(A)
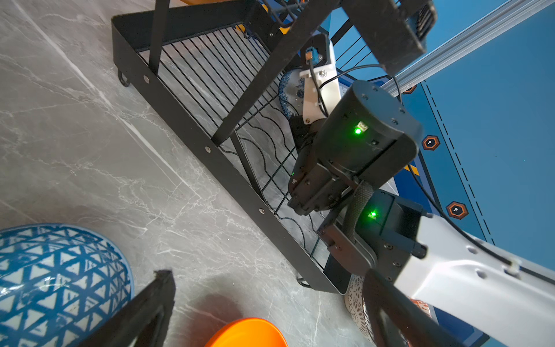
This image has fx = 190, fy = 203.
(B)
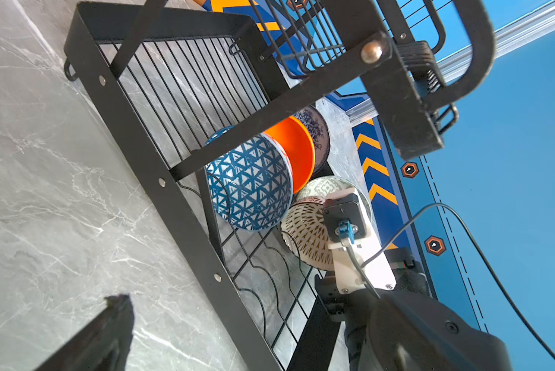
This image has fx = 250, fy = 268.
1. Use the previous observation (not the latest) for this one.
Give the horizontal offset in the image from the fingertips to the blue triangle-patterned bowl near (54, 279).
Roughly 0.182 m to the left for the blue triangle-patterned bowl near (54, 279).
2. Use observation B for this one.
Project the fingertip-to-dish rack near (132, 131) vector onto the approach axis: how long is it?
Estimated 0.147 m.
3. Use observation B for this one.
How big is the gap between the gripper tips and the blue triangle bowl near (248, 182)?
Looks like 0.201 m.
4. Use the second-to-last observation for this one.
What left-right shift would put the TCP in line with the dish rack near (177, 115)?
It comes to 0.109 m to the left.
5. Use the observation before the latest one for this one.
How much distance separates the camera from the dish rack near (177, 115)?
Looks like 0.234 m.
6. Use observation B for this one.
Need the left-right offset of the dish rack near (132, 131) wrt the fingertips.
Roughly 0.105 m to the left for the dish rack near (132, 131).
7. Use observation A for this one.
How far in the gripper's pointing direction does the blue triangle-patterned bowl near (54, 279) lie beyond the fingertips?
Approximately 0.049 m.
